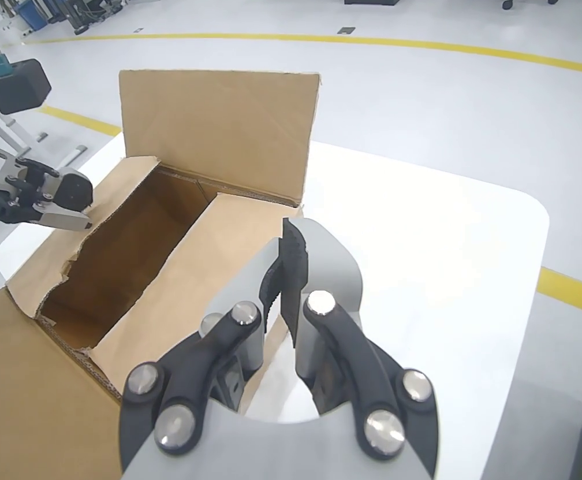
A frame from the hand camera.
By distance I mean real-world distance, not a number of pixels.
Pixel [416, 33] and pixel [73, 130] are 275.7 centimeters apart.
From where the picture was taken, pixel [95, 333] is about 36.4 centimeters away.
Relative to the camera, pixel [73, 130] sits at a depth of 215.2 centimeters.
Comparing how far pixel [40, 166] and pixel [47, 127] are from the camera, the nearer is pixel [40, 166].
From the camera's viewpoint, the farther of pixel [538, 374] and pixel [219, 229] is pixel [538, 374].
